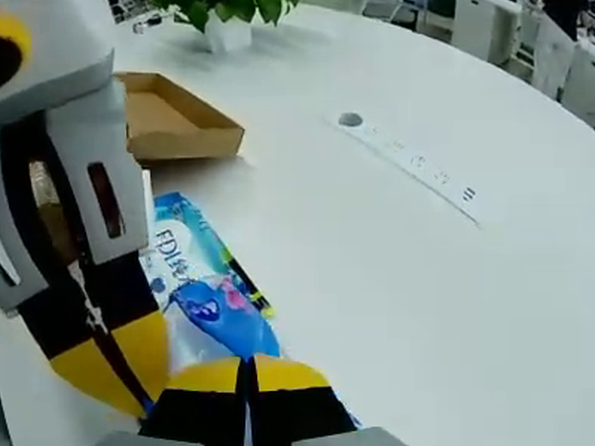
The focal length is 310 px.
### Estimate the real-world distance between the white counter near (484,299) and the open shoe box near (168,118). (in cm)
~48.0 centimetres

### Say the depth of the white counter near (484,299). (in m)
~0.272 metres

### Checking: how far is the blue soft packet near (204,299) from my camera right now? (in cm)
~12.4 centimetres

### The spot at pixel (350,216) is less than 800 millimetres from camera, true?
yes

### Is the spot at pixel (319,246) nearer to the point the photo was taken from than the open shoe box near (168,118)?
yes

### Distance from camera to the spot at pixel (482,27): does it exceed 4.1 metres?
no

